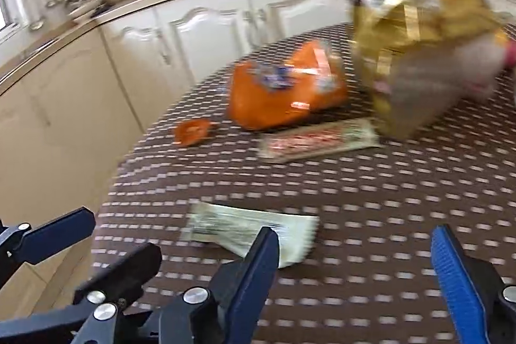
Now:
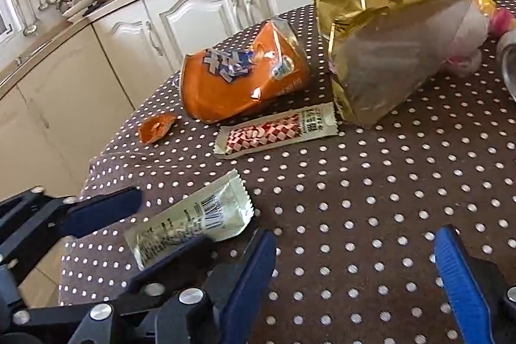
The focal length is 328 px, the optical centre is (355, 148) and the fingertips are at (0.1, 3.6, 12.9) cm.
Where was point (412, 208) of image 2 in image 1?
[445, 208]
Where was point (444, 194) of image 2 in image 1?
[470, 197]
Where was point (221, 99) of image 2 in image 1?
[263, 108]
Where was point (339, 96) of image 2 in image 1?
[384, 113]
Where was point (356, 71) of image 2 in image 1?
[399, 92]
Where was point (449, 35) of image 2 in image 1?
[475, 65]
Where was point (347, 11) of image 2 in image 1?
[395, 39]
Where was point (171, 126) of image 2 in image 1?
[209, 131]
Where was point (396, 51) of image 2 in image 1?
[432, 76]
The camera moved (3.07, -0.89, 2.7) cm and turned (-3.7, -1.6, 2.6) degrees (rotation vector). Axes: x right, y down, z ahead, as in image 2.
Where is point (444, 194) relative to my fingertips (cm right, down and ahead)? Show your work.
Match in image 1: (470, 197)
Lens distortion: too large to triangulate
Estimated depth ≈ 15.6 cm
Right of the camera ≈ 4.4 cm
Down from the camera ≈ 2.3 cm
From the fingertips = (right, down, depth) - fingertips = (4.4, 2.3, 15.6) - (0.1, 3.6, 12.9) = (4.3, -1.3, 2.7) cm
Between the fingers? no
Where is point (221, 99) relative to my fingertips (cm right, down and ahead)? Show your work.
Match in image 1: (263, 108)
Lens distortion: too large to triangulate
Estimated depth ≈ 21.8 cm
Right of the camera ≈ -9.6 cm
Down from the camera ≈ -3.5 cm
From the fingertips = (right, down, depth) - fingertips = (-9.6, -3.5, 21.8) - (0.1, 3.6, 12.9) = (-9.7, -7.1, 8.9) cm
Between the fingers? no
